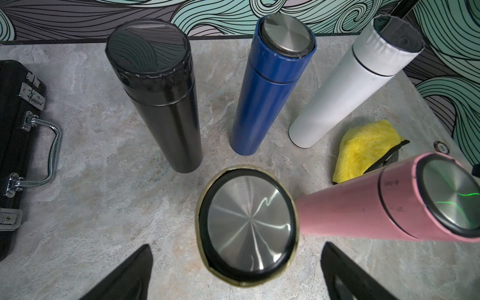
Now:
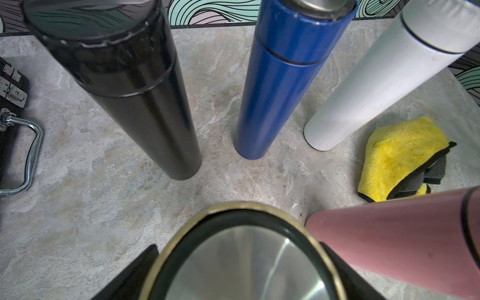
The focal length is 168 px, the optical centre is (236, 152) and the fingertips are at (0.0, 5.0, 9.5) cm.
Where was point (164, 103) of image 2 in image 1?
[182, 111]
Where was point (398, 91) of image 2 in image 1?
[354, 101]
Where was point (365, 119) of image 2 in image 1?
[335, 122]
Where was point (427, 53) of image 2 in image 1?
[369, 75]
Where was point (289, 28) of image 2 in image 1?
[271, 61]
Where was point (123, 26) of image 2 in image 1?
[170, 65]
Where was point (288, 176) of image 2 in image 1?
[276, 169]
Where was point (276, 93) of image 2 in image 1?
[264, 102]
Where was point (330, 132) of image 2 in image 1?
[309, 132]
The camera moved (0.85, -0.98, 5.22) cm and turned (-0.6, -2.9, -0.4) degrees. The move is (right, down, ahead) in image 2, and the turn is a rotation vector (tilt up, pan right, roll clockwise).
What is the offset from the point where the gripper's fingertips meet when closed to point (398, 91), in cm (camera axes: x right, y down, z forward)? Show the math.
Match in image 1: (354, 101)
Lens distortion: small
Corrected for the turn = (354, 101) rotated by (0.6, 2.9, 0.4) degrees = (368, 98)
Disparity in x = 368 − 398 = -30 px
Pixels from centre = 368 − 236 = 132 px
Depth = (focal length × move right − pixels from centre × move ahead) ÷ disparity = (168 × 0.85 − 132 × 5.22) ÷ (-30) = (142.8 − 689.04) ÷ (-30) = -546.24 ÷ (-30) = 18.2 cm
Right of the camera ≈ 17.6 cm
Down from the camera ≈ -6.3 cm
From the fingertips = (right, down, depth) − fingertips = (17.6, -6.3, 18.2) − (0.0, 5.0, 9.5) = (17.6, -11.3, 8.7) cm
Would closing now pinch that exact spot? no
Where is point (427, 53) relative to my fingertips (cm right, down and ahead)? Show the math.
Match in image 1: (369, 75)
Lens distortion: small
Corrected for the turn = (369, 75) rotated by (0.6, 2.9, 0.4) degrees = (385, 70)
Disparity in x = 385 − 427 = -42 px
Pixels from centre = 385 − 236 = 149 px
Depth = (focal length × move right − pixels from centre × move ahead) ÷ disparity = (168 × 0.85 − 149 × 5.22) ÷ (-42) = (142.8 − 777.78) ÷ (-42) = -634.98 ÷ (-42) = 15.1 cm
Right of the camera ≈ 17.2 cm
Down from the camera ≈ -8.4 cm
From the fingertips = (right, down, depth) − fingertips = (17.2, -8.4, 15.1) − (0.0, 5.0, 9.5) = (17.2, -13.4, 5.6) cm
Would closing now pinch that exact spot? no
